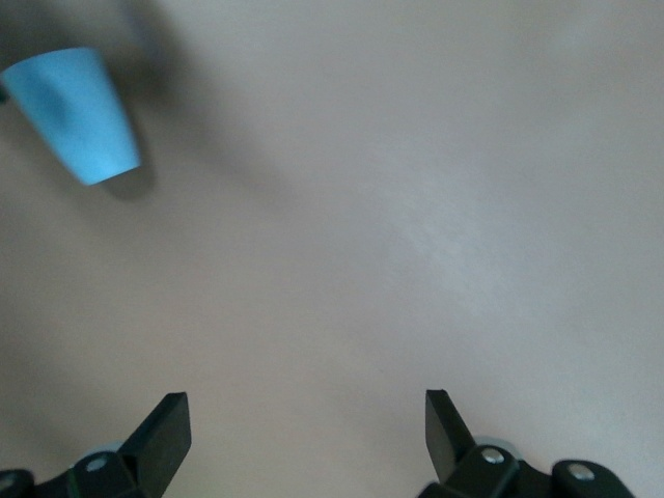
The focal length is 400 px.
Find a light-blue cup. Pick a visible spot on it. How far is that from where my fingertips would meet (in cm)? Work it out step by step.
Where the fingertips would meet: at (308, 396), depth ~ 16.4 cm
Light-blue cup: at (63, 88), depth ~ 33.9 cm
Forward = object depth - fingertip depth = 33.9 - 16.4 = 17.5 cm
Right of the fingertips ~ -22.0 cm
Down from the fingertips ~ -19.8 cm
Distance = sqrt(forward**2 + right**2 + down**2) = sqrt(17.5**2 + (-22.0)**2 + (-19.8)**2) = 34.4 cm
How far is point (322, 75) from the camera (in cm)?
39.4
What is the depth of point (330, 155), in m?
0.42
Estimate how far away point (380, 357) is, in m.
0.49
